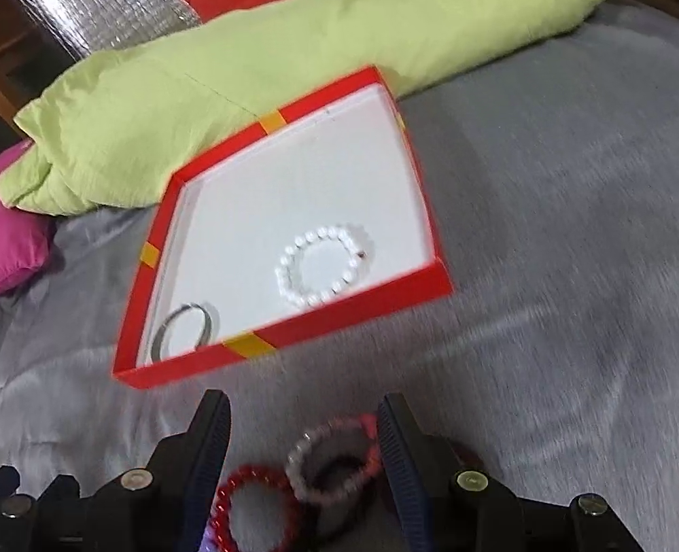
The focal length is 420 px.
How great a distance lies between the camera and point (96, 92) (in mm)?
462

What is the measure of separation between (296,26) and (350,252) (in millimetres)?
283

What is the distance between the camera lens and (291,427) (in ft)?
0.735

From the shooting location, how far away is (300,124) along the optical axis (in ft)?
1.361

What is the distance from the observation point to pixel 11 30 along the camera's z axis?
707 mm

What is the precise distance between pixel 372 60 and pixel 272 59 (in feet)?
0.349

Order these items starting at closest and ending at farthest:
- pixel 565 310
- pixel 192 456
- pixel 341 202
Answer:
pixel 192 456, pixel 565 310, pixel 341 202

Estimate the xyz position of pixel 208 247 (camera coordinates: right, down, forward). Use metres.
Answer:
(-0.120, -0.027, 0.371)

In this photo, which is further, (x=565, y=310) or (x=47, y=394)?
(x=47, y=394)

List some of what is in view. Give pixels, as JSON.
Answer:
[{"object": "pink-white bracelet", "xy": [332, 457]}]

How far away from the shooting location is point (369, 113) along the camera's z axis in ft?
1.223

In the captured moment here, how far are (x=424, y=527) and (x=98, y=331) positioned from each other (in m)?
0.425

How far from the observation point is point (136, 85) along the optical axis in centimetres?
42.8

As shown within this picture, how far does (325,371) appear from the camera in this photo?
238 mm

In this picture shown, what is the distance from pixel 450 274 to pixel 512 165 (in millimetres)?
102

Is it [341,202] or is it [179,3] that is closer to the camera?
[341,202]

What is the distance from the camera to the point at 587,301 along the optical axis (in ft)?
0.625

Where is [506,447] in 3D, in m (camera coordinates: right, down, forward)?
(0.077, 0.076, 0.167)
